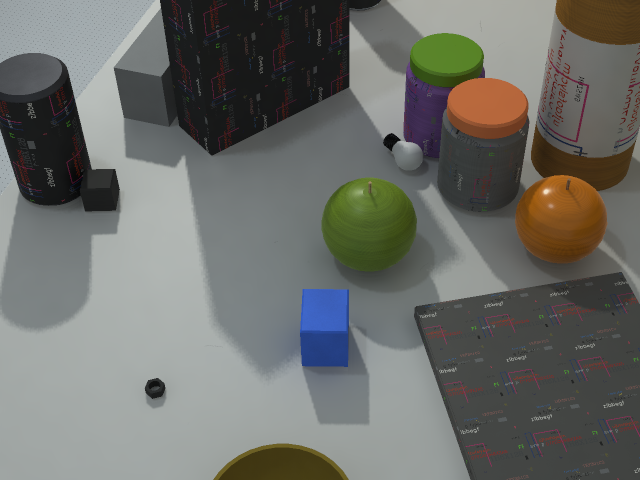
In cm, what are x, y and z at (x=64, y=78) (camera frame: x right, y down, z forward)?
(-20.9, -13.2, 82.5)

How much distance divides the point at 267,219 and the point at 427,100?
0.569 feet

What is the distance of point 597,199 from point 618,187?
107 millimetres

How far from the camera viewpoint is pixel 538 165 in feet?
2.971

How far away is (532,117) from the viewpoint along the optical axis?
0.965 m

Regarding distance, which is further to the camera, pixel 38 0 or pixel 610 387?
pixel 38 0

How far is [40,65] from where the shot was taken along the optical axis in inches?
32.80

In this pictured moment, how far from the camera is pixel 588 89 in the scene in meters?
0.815

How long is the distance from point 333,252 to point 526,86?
317mm

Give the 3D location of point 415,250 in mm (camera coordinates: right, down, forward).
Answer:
(80, 9, 845)

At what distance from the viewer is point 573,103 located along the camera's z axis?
0.832m

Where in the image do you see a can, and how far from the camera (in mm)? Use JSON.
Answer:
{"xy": [42, 128], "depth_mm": 828}

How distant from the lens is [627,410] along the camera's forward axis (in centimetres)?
71.4

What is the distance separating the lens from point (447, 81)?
860 mm

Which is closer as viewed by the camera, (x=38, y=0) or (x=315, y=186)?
(x=315, y=186)

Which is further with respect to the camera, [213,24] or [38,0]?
[38,0]

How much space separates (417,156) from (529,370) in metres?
0.242

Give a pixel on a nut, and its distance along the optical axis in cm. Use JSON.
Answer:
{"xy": [153, 384], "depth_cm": 75.0}

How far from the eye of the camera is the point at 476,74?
86.8 centimetres
